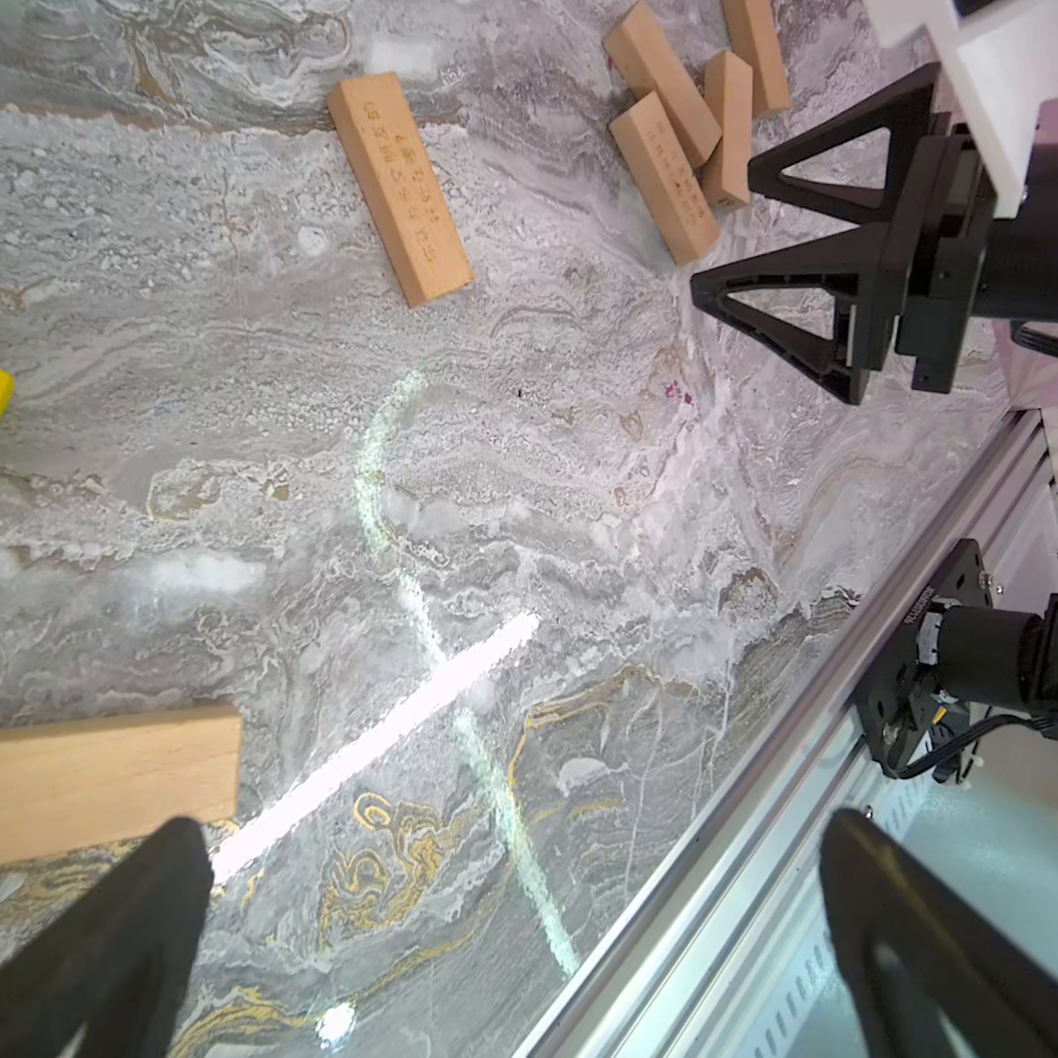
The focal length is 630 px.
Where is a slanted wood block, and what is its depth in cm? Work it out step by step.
Location: (29, 788)
Opposite edges: (19, 729), (41, 858)
Apparent size = √((41 − 19)² + (858 − 729)²) = 131 px
Actual size ≈ 3.3 cm
Distance = focal length × actual size ÷ apparent size = 630 × 3.3 ÷ 131 = 15.9 cm
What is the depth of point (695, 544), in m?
0.34
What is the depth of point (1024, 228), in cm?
21.3
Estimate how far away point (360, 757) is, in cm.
23.1
